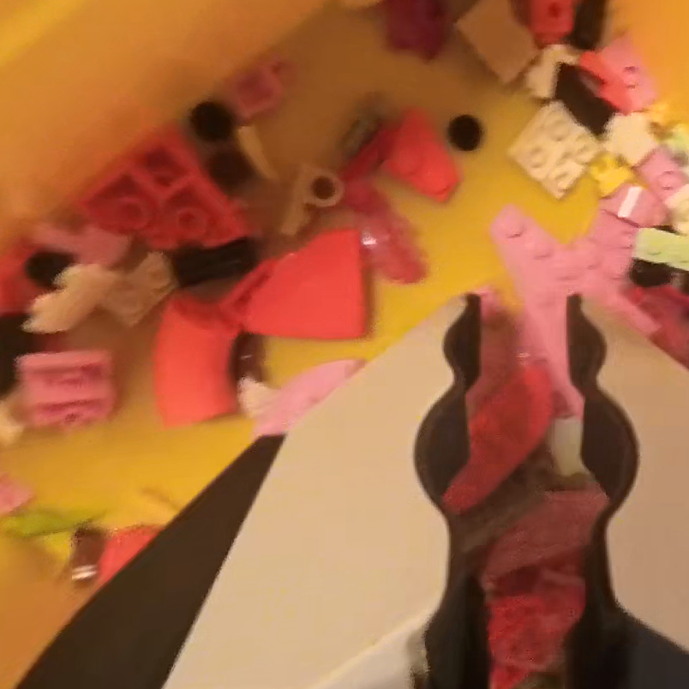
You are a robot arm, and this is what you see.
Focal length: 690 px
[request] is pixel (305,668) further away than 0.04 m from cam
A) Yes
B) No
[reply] A)
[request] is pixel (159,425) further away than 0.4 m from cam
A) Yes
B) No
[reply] B)
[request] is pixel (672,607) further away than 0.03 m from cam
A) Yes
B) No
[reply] A)
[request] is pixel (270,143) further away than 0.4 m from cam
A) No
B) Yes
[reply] A)
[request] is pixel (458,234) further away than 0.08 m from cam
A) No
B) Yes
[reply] B)
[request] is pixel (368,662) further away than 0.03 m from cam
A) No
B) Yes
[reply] B)
